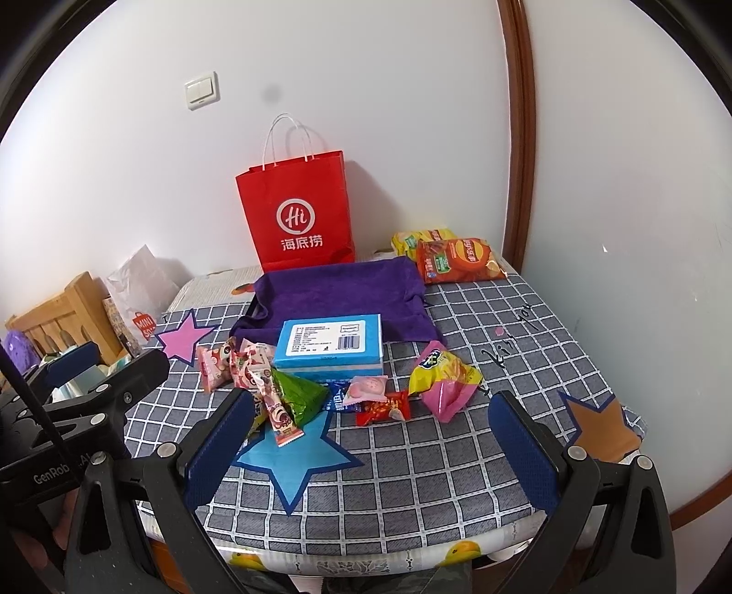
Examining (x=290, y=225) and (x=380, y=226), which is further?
(x=380, y=226)

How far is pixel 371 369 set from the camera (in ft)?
1.278

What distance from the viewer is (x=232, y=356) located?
1.307 ft

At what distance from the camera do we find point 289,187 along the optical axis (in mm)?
522

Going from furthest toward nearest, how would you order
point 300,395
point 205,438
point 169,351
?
point 169,351 → point 300,395 → point 205,438

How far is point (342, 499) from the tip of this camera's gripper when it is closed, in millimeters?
229

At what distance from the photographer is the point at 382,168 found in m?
0.635

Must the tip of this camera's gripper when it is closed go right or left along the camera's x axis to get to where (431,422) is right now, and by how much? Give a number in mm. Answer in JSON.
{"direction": "right", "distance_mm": 77}

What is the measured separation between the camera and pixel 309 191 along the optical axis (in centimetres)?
53.2

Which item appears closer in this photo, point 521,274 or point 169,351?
point 169,351

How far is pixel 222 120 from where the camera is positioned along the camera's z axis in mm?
495

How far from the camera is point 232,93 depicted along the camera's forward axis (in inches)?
17.92

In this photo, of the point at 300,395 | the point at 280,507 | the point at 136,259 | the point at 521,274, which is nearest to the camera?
the point at 280,507

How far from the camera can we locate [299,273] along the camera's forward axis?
0.615m

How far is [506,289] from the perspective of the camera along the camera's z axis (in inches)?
21.93

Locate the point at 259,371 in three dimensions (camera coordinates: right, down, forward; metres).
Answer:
(-0.160, 0.086, 0.374)

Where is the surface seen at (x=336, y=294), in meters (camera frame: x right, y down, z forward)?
(-0.072, -0.034, 0.582)

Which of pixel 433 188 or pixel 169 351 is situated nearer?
pixel 169 351

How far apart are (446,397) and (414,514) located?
0.493 feet

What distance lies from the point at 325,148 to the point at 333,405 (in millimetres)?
568

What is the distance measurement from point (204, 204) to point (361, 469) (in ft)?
2.358

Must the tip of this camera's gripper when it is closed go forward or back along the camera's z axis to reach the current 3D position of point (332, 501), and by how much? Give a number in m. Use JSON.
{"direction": "forward", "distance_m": 0.138}

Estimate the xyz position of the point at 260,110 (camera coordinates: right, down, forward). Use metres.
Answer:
(-0.263, -0.474, 0.500)

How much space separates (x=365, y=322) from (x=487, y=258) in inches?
13.13

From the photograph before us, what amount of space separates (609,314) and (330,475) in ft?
1.952

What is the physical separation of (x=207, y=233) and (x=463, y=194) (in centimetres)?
71.3

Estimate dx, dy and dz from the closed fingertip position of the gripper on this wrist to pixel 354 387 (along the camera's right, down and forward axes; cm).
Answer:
(-2.3, 6.1, 22.2)
